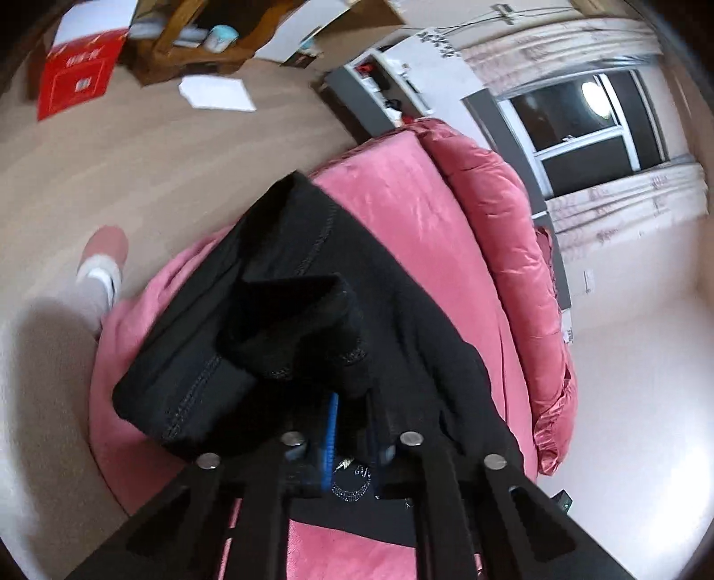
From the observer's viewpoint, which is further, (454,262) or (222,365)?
(454,262)

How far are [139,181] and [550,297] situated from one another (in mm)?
1282

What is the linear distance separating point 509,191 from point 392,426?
75.7cm

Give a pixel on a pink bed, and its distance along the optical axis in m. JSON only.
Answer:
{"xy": [429, 214], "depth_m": 0.459}

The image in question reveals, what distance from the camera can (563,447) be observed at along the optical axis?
0.895 m

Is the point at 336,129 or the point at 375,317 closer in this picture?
the point at 375,317

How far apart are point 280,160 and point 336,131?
1.968 feet

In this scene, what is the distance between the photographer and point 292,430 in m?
0.080

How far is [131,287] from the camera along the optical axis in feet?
1.483

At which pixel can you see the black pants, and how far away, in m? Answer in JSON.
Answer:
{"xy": [402, 321], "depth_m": 0.203}

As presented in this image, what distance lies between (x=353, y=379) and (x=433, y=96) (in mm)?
1898

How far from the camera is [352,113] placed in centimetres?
138.4

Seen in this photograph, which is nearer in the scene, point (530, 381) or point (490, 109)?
point (530, 381)

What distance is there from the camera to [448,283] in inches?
16.40

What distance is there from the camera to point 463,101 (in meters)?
1.243

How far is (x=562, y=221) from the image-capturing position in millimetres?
1529

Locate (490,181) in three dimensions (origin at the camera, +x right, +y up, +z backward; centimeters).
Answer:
(35.9, 33.6, -58.5)

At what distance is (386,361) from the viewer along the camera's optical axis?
0.191 meters

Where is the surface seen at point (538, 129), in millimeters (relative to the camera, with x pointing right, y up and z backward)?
(1384, 1349, -1329)
